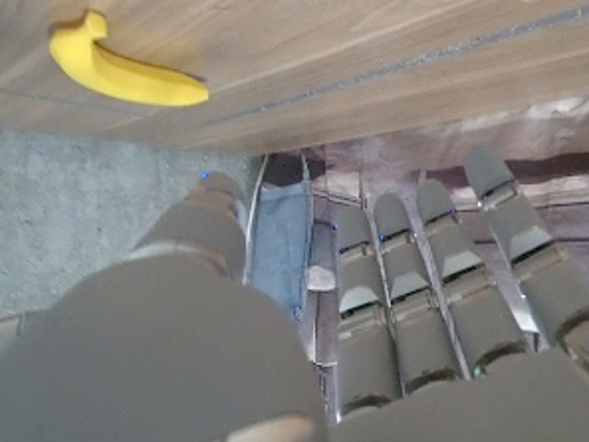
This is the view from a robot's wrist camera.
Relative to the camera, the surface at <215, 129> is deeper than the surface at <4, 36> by thirty-seven centimetres.
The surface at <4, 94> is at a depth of sixty-six centimetres.
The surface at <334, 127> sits eighty-one centimetres from the camera.
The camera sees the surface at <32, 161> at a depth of eighty-eight centimetres.
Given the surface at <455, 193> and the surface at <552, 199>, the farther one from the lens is the surface at <455, 193>.
